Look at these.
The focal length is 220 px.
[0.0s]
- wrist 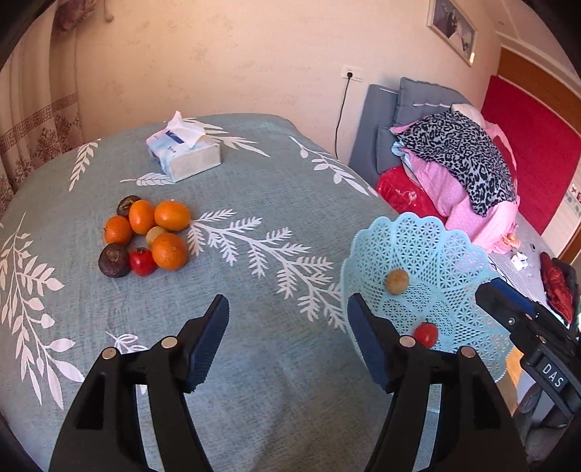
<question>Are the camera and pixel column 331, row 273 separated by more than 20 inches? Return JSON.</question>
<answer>{"answer": false}</answer>
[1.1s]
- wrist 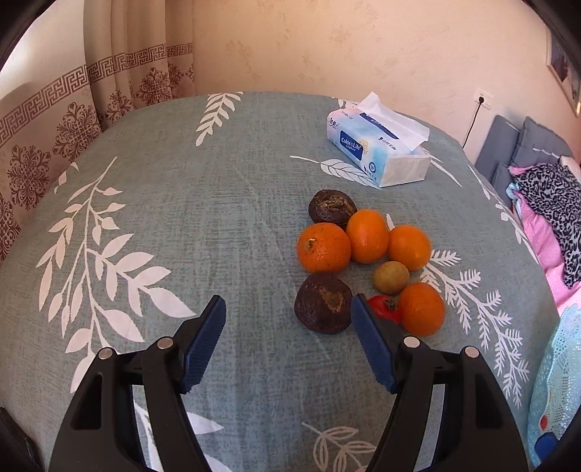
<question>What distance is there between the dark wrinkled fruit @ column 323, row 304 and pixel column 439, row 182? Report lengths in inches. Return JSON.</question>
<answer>{"answer_in": 10.7}</answer>
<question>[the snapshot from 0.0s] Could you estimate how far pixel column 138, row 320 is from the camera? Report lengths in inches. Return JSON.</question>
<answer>{"answer_in": 6.6}</answer>
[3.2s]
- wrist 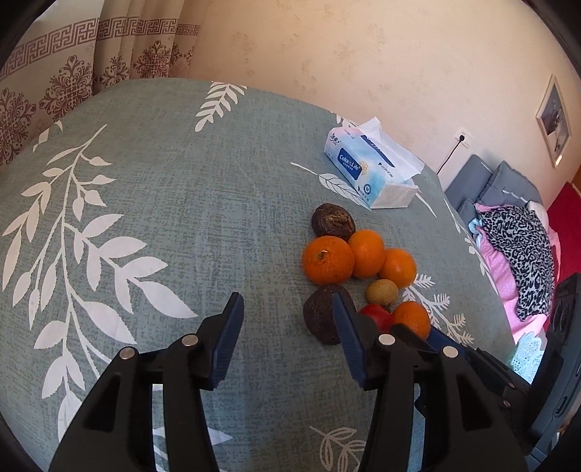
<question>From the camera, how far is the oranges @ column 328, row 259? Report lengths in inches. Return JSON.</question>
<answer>{"answer_in": 6.1}</answer>
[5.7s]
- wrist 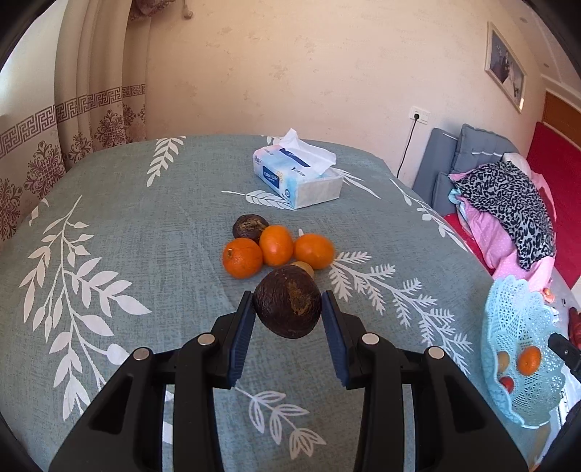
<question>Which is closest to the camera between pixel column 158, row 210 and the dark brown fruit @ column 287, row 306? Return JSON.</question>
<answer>{"answer": "dark brown fruit @ column 287, row 306"}</answer>
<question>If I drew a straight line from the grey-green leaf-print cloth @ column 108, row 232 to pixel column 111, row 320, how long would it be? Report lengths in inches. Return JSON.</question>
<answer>{"answer_in": 5.0}</answer>
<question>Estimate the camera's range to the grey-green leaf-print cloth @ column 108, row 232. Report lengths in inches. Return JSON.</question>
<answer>{"answer_in": 8.6}</answer>
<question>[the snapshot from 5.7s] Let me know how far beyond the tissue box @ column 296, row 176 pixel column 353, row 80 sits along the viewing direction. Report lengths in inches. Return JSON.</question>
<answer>{"answer_in": 24.5}</answer>
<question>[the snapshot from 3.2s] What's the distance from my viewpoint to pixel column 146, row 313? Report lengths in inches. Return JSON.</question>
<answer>{"answer_in": 4.5}</answer>
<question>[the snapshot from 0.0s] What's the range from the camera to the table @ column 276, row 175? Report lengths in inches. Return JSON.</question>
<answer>{"answer_in": 14.1}</answer>
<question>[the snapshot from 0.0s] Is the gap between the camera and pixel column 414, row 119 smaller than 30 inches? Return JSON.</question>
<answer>{"answer": false}</answer>
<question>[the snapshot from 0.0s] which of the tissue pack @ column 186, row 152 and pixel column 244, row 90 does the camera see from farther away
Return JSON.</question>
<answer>{"answer": "pixel column 244, row 90"}</answer>
